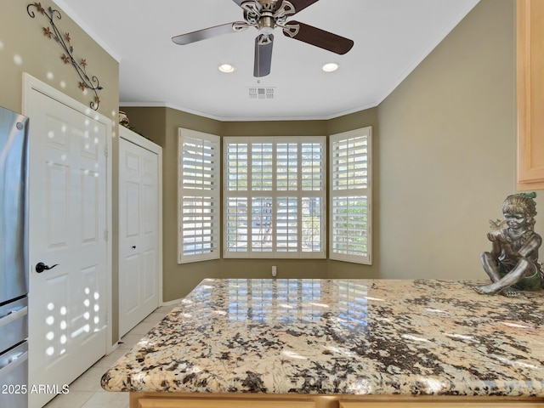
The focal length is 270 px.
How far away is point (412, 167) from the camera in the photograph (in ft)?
9.15

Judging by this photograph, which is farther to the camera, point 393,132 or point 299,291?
point 393,132

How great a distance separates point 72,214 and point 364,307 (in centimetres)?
215

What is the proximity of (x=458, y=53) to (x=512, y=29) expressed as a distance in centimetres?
49

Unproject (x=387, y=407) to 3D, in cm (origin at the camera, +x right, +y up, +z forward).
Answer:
(29, -51, 69)

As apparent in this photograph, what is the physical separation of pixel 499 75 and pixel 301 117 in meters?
2.87

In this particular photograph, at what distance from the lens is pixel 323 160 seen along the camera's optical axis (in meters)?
4.29

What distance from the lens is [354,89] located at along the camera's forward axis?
3354 mm

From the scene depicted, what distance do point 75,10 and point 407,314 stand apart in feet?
9.48

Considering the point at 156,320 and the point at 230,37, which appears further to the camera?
the point at 156,320

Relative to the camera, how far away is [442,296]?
4.16ft

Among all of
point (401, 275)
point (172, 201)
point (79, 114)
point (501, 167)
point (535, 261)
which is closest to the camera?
point (535, 261)

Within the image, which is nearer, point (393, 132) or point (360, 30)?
point (360, 30)

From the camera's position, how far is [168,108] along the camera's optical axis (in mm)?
3762

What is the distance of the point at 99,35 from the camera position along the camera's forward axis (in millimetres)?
2318

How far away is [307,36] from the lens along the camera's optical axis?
5.37 ft

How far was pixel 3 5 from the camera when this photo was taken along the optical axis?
1.56m

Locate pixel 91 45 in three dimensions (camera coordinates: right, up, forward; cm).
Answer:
(-151, 133, 230)

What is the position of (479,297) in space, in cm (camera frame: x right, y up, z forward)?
(94, -42, 125)

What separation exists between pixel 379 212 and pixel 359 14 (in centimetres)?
235

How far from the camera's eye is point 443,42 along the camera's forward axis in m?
2.23

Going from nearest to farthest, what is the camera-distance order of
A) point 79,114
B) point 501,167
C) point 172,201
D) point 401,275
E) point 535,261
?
point 535,261, point 501,167, point 79,114, point 401,275, point 172,201

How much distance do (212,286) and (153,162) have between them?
2625mm
